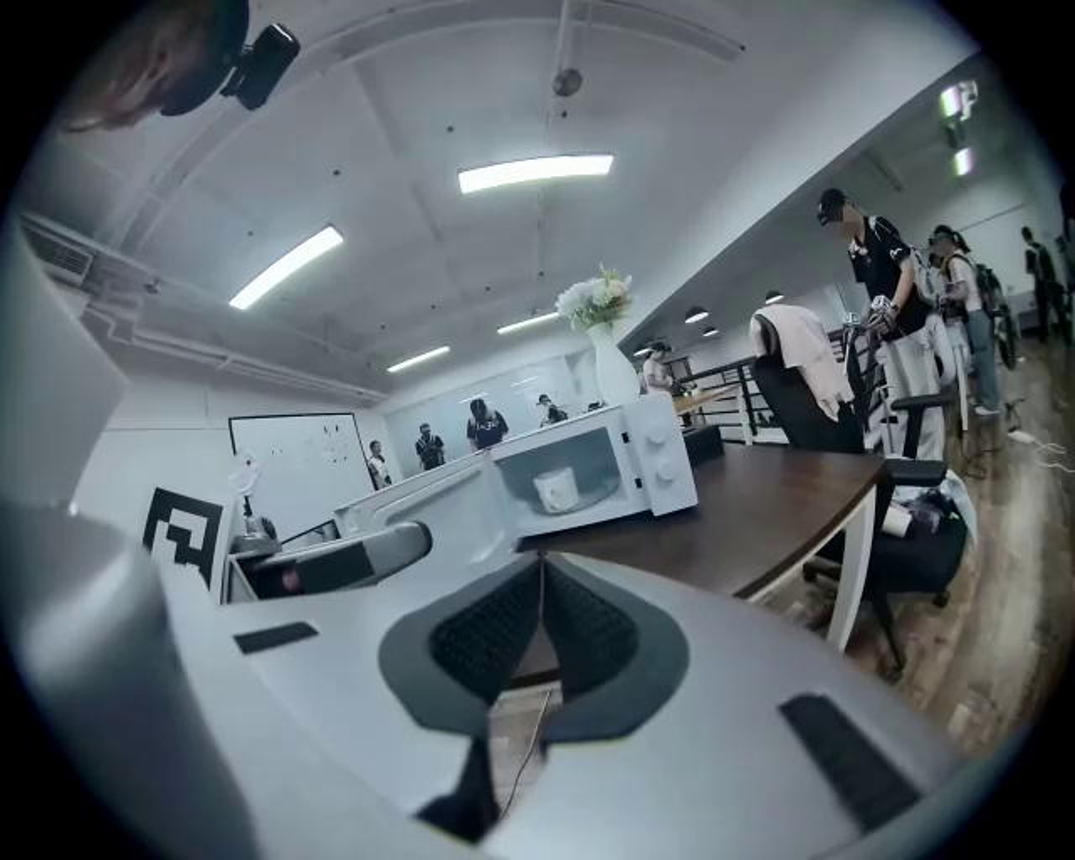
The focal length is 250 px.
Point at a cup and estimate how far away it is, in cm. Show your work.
Position in the image: (555, 489)
Endpoints: (552, 472), (563, 511)
Size in pixels = √((563 − 552)² + (511 − 472)²) = 41 px
Actual size ≈ 10.1 cm
Depth = focal length × actual size / size in pixels = 250 × 10.1 / 41 = 61.6 cm
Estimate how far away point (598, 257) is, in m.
4.295
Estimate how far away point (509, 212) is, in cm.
274.1
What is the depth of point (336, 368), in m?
3.780
